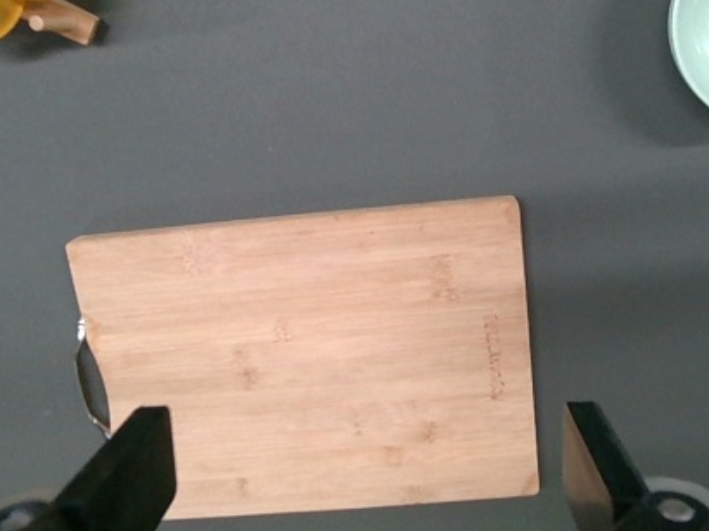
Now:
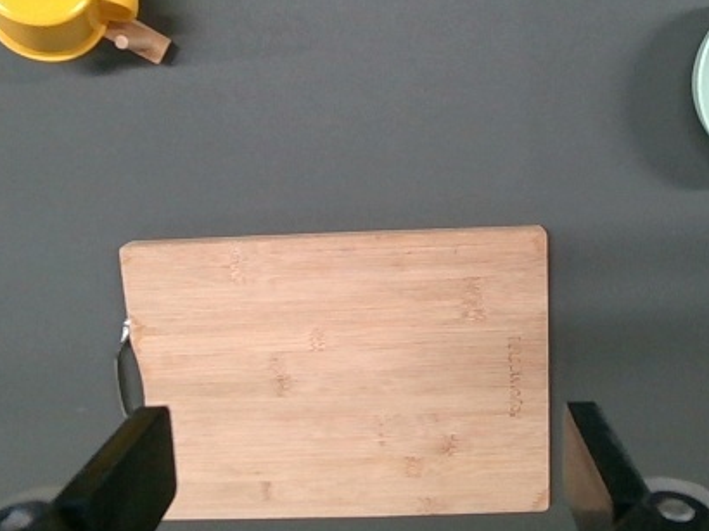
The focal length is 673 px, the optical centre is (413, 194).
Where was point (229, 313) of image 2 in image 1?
[186, 307]
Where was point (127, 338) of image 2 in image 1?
[83, 337]
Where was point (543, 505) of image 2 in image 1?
[533, 489]
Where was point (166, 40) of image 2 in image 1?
[94, 18]
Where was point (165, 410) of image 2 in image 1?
on the gripper
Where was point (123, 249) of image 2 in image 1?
[70, 246]
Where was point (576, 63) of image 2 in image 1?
[541, 15]
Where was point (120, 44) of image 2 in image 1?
[34, 25]
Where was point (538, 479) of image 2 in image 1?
[526, 463]
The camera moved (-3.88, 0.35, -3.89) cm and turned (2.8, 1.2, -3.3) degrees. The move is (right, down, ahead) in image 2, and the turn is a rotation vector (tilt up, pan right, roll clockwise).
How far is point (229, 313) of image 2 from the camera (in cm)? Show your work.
Same point in image 1: (186, 307)
Lens distortion: small
Corrected for the turn = (186, 307) rotated by (-2.8, -1.2, 3.3) degrees = (161, 328)
Shift in x = 161 - 229 = -68 px
Pixels from centre = 161 - 413 = -252 px
Depth = (focal length * move right - pixels from centre * move ahead) / shift = (673 * (-3.88) - (-252) * (-3.89)) / (-68) = (-2611.24 - 980.28) / (-68) = -3591.52 / (-68) = 52.8 cm
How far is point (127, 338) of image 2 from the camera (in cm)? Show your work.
Same point in image 1: (83, 337)
Lens distortion: small
Corrected for the turn = (83, 337) rotated by (-2.8, -1.2, 3.3) degrees = (53, 353)
Shift in x = 53 - 127 = -74 px
Pixels from centre = 53 - 413 = -360 px
Depth = (focal length * move right - pixels from centre * move ahead) / shift = (673 * (-3.88) - (-360) * (-3.89)) / (-74) = (-2611.24 - 1400.4) / (-74) = -4011.64 / (-74) = 54.2 cm
